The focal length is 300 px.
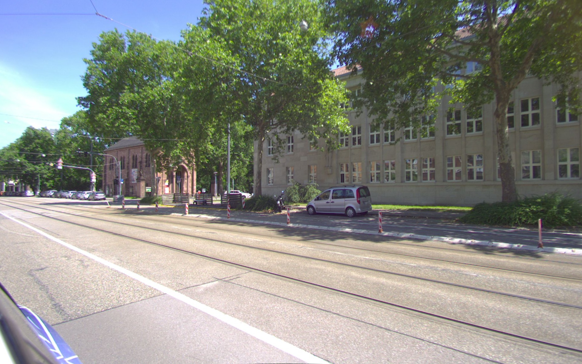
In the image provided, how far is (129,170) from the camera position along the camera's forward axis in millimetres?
58075

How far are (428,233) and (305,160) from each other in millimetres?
22842

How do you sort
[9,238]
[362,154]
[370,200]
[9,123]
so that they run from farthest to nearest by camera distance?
1. [362,154]
2. [9,123]
3. [370,200]
4. [9,238]

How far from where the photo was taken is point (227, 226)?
42.3 ft

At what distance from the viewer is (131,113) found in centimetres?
3165

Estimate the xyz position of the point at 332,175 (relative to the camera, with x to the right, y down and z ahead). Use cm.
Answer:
(461, -53, 3064)

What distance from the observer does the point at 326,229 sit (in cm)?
1122

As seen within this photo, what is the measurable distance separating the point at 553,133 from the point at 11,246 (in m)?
27.4

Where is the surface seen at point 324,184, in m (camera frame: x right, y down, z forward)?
(3.96, 0.41, 31.19)

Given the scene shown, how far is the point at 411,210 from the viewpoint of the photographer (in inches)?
800

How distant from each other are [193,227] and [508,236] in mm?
11453

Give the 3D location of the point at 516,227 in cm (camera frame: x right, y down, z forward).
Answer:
(945, 184, 1240)

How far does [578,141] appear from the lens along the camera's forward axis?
18.8 metres

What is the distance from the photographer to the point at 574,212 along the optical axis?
37.6ft

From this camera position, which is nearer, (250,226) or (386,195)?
(250,226)

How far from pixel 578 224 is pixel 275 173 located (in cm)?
2763

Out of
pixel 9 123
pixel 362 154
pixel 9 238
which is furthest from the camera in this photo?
pixel 362 154

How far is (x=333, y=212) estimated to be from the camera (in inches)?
719

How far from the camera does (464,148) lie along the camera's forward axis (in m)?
22.9

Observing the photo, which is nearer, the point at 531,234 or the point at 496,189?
the point at 531,234

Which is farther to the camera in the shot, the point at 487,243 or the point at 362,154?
the point at 362,154

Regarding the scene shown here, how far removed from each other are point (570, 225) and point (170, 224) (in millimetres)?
16290

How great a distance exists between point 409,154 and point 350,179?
19.9 ft
